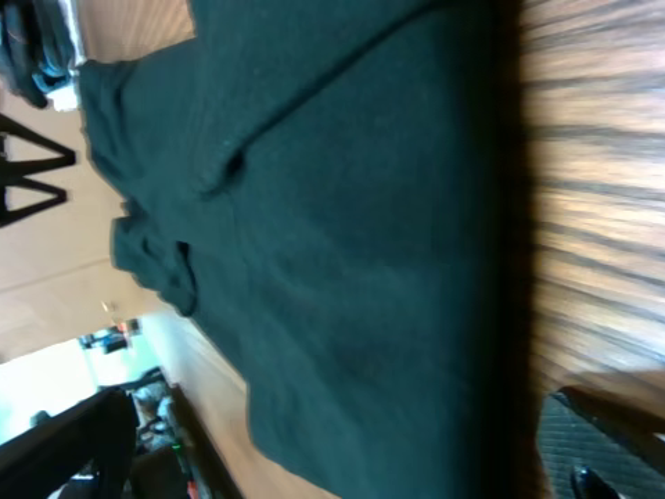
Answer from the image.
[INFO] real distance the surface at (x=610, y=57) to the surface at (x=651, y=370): 53 mm
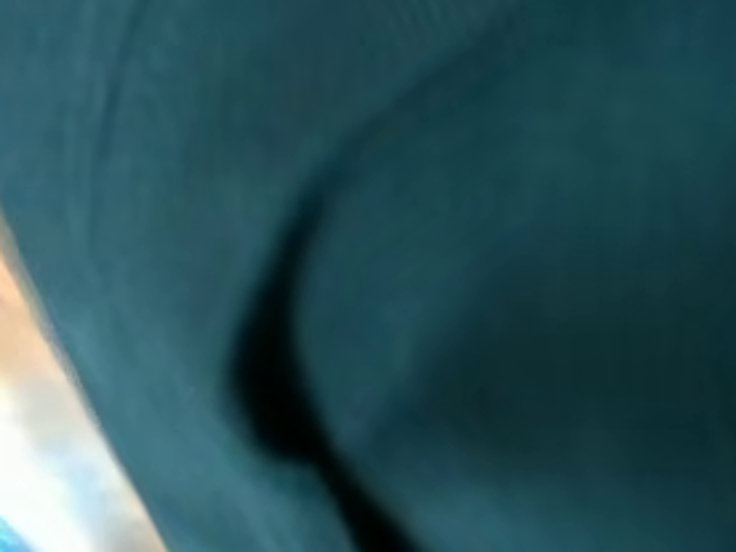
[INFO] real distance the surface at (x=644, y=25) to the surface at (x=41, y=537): 576 mm
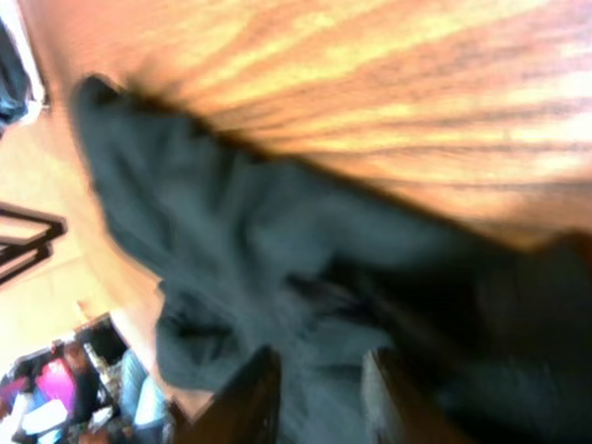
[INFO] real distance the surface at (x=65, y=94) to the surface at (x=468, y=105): 450 mm
